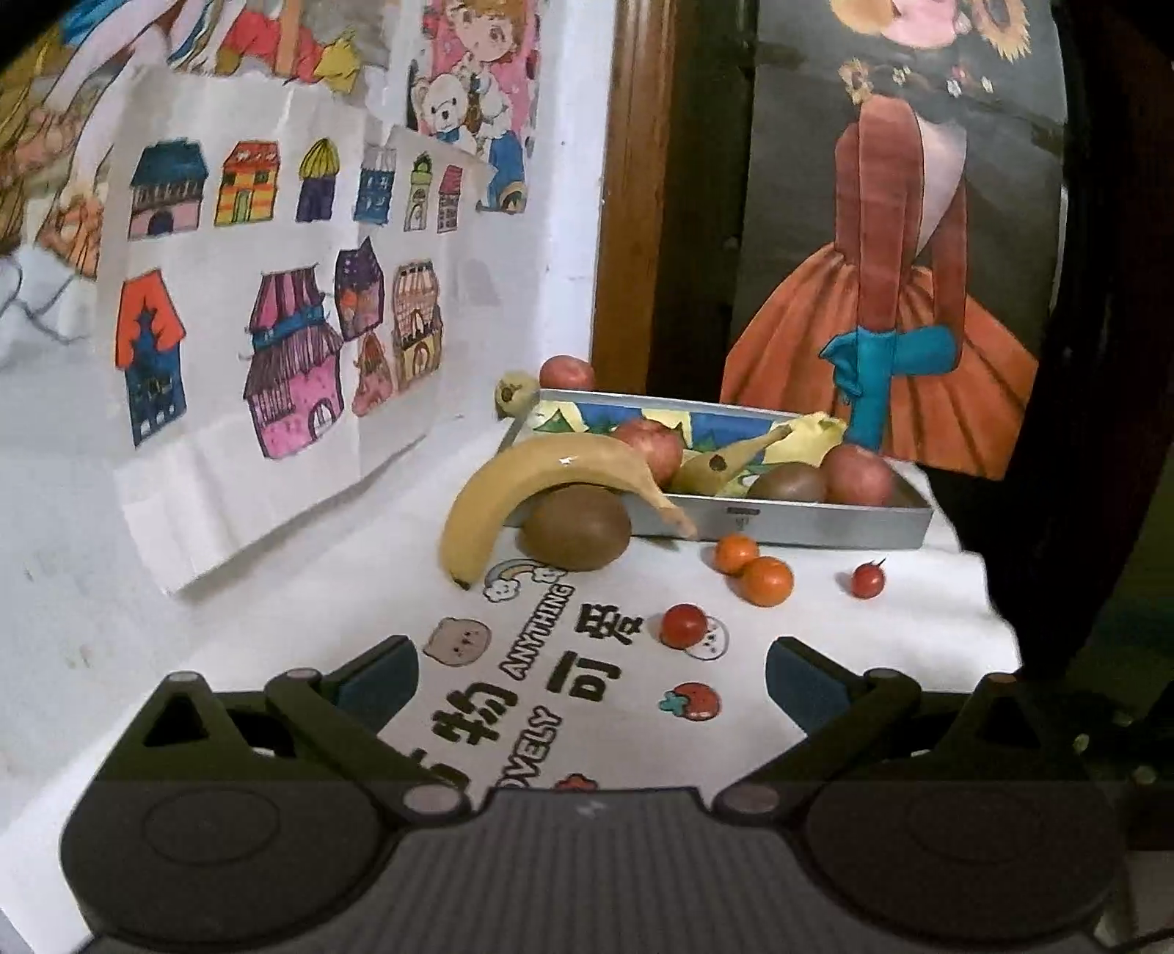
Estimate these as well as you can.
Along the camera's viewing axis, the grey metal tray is 37.8 centimeters out.
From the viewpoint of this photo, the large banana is 34.7 centimeters away.
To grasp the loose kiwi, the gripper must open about 7.1 centimeters.
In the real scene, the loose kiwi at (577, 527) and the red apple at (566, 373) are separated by 35.3 centimeters, point to point.
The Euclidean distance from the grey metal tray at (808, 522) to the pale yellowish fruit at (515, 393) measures 34.8 centimeters.
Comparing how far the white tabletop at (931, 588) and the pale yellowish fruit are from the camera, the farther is the pale yellowish fruit.
